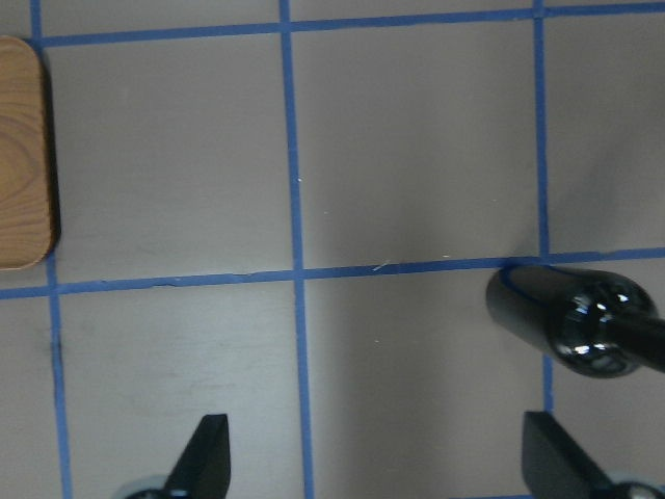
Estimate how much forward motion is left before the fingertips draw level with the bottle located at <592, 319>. 14.5 centimeters along the approach axis.
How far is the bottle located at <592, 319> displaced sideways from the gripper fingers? 15.1 centimeters to the right to line up with the bottle located at <592, 319>.
